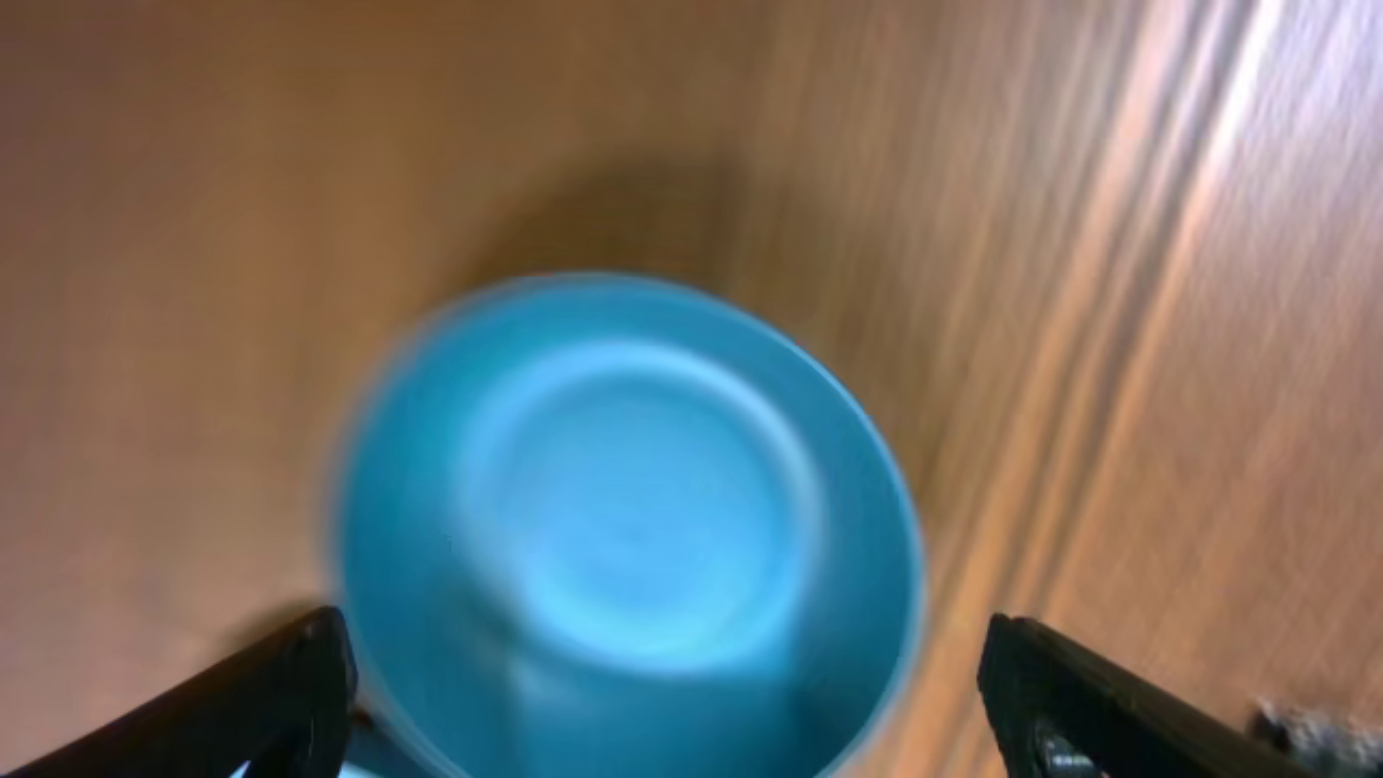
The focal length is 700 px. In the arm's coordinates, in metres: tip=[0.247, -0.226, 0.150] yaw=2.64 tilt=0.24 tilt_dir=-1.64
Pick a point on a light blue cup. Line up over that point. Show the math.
Light blue cup: at (632, 541)
Spot straight below the gripper: (732, 395)
Gap right in the image ≈ -0.037 m
Gap up in the image ≈ -0.057 m
Image right, in the arm's axes = (cos(yaw), sin(yaw)) = (cos(2.64), sin(2.64)) = (-0.877, 0.481)
Image up, in the arm's axes = (-sin(yaw), cos(yaw)) = (-0.481, -0.877)
Move = gap right · image right + gap up · image up = -0.037 · (-0.877, 0.481) + (-0.057) · (-0.481, -0.877) = (0.060, 0.032) m
New position = tip + move = (0.247, -0.226) + (0.060, 0.032) = (0.307, -0.194) m
Distance to move = √(0.060² + 0.032²) = 0.068 m
Already lined up (within 0.02 m)? 0.068 ≥ 0.02, so no
